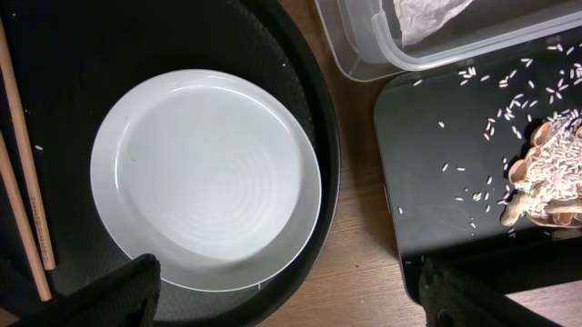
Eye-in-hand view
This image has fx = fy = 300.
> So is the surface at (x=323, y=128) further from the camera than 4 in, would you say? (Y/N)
Y
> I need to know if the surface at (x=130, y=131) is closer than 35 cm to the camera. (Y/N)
Y
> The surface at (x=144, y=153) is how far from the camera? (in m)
0.249 m
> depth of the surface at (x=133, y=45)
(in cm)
23.1 cm
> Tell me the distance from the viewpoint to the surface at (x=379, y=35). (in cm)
13.2 cm
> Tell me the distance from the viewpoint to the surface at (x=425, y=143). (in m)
0.243 m
